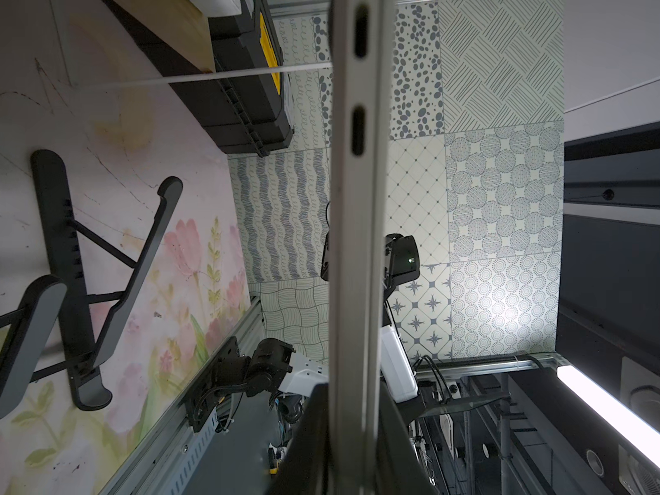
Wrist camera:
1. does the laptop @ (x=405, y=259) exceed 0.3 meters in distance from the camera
yep
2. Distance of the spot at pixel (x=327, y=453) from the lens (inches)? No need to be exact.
about 3 inches
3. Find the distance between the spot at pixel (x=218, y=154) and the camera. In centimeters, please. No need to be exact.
about 68 centimeters
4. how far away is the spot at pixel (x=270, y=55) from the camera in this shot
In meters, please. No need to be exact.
about 0.53 meters
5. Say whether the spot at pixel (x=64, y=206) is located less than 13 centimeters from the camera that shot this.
nope
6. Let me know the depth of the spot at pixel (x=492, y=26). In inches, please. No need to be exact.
about 27 inches
